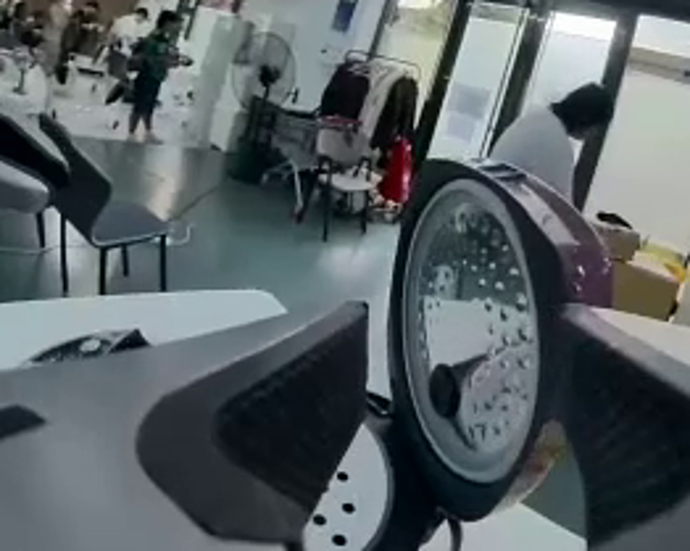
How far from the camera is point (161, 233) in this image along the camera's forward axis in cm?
181.0

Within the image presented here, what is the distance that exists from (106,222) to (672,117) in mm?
3523

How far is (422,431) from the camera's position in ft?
1.259

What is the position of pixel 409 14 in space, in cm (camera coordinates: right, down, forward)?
(56.0, -266.7, 351.7)

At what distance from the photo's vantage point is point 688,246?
229.2cm

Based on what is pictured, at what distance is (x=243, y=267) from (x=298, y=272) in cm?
34.8

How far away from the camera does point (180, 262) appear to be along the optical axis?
2.505 m

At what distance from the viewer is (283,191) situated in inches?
163.82

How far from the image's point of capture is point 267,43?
3981mm

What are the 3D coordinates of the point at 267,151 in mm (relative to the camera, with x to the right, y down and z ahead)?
(-884, -1286, 4322)

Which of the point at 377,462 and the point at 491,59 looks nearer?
the point at 377,462

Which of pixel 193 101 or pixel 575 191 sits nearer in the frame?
pixel 575 191

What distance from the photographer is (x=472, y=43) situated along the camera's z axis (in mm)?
3084

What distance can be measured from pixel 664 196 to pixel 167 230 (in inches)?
124.98

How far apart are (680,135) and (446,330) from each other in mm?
3061

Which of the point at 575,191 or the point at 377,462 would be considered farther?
the point at 575,191

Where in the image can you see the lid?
(459, 272)

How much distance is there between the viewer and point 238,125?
454.4 centimetres
